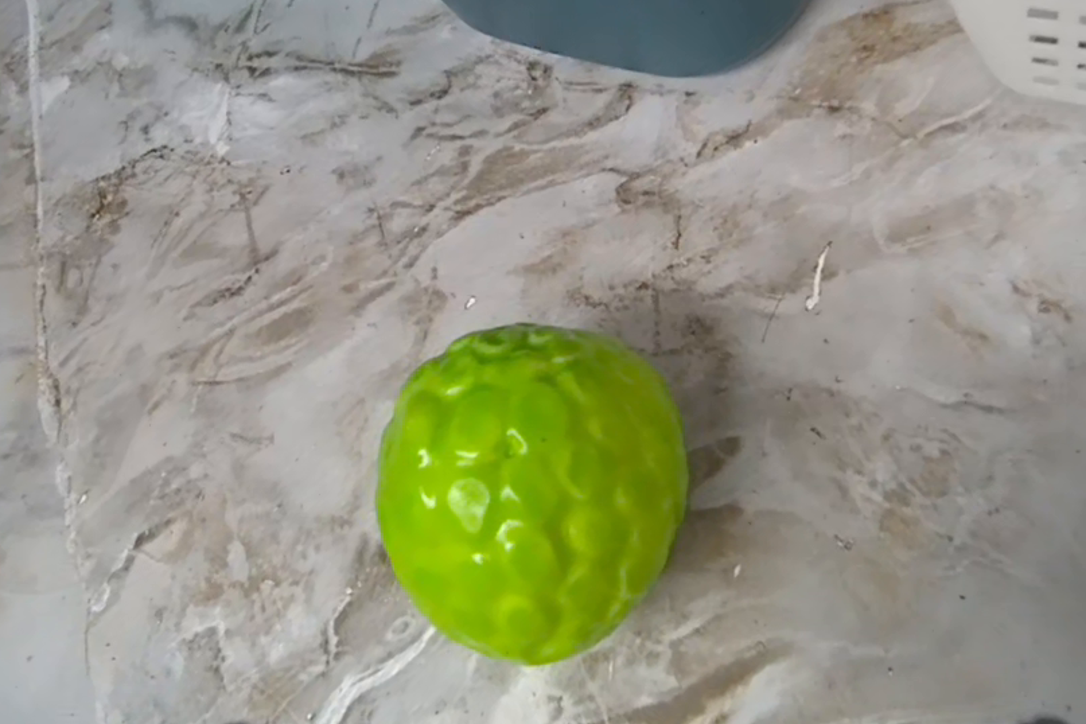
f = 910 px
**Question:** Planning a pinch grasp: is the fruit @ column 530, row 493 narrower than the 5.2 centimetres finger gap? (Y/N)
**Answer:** N

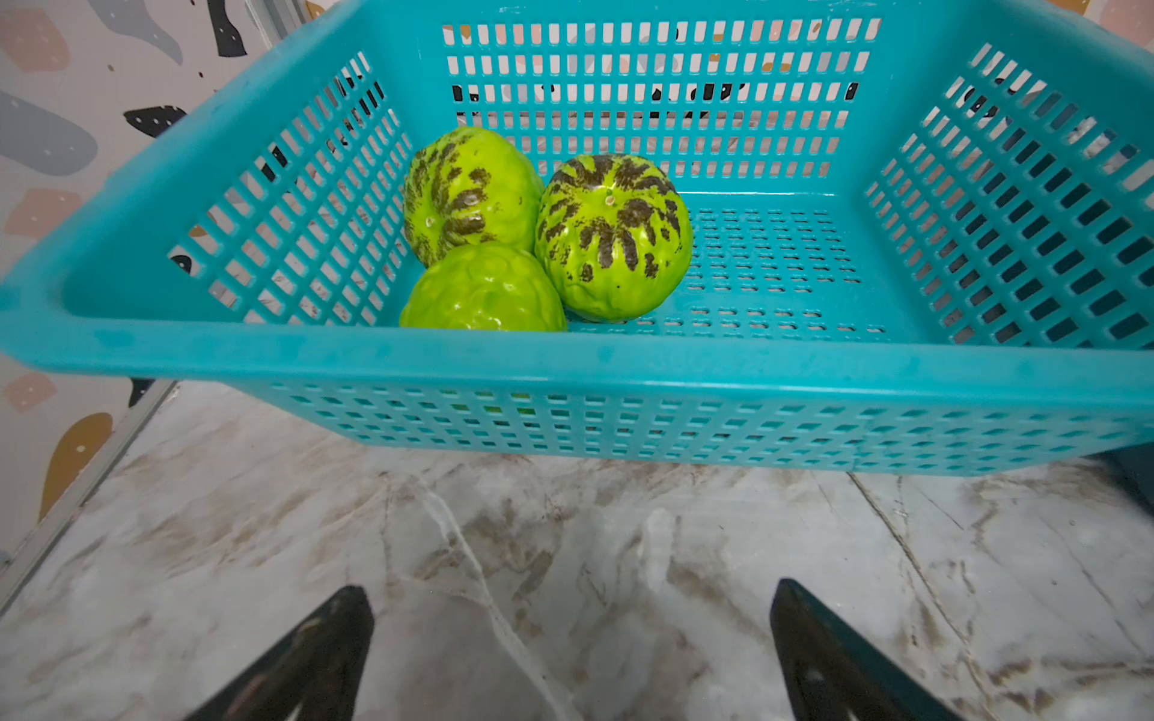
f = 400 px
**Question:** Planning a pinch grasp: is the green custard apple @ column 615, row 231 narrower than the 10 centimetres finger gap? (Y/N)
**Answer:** Y

